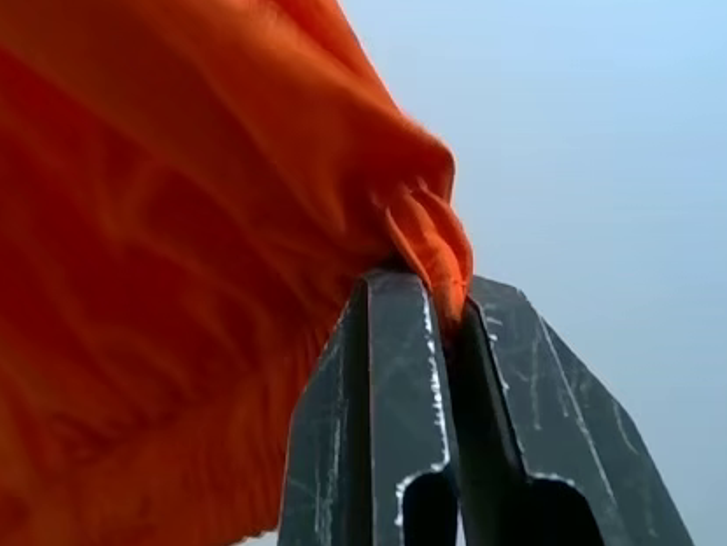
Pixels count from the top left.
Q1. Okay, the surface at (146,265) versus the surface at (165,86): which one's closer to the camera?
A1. the surface at (165,86)

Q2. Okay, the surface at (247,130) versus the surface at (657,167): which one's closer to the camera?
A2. the surface at (247,130)

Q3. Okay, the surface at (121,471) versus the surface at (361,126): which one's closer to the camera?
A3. the surface at (361,126)

